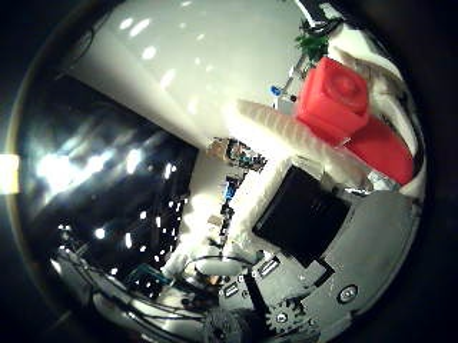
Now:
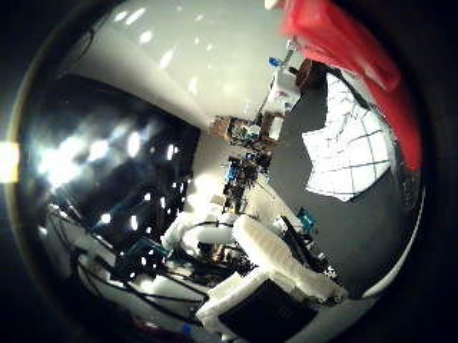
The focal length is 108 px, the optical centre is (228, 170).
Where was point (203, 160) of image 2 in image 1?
[201, 180]
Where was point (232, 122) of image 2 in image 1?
[231, 144]
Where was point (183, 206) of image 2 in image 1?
[179, 226]
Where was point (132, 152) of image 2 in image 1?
[130, 168]
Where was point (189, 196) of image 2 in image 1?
[186, 216]
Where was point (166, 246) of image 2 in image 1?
[167, 275]
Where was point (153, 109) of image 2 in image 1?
[153, 127]
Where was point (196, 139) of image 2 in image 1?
[194, 158]
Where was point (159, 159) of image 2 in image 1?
[157, 177]
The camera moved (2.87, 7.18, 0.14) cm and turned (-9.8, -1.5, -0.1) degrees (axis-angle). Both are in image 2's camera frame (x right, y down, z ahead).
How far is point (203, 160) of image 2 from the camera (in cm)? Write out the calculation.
Same point in image 1: (201, 180)
Lens distortion: small
Without the rotation = (201, 180) rotated by (9.8, 1.5, 0.1) degrees = (204, 161)
Parallax in x = 204 − 203 = 1 px, too small to triangulate
Estimated depth ≈ 678.6 cm
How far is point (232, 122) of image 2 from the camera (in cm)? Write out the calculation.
Same point in image 1: (231, 144)
Lens distortion: small
Without the rotation = (231, 144) rotated by (9.8, 1.5, 0.1) degrees = (234, 123)
Parallax in x = 234 − 232 = 2 px, too small to triangulate
Estimated depth ≈ 248.4 cm
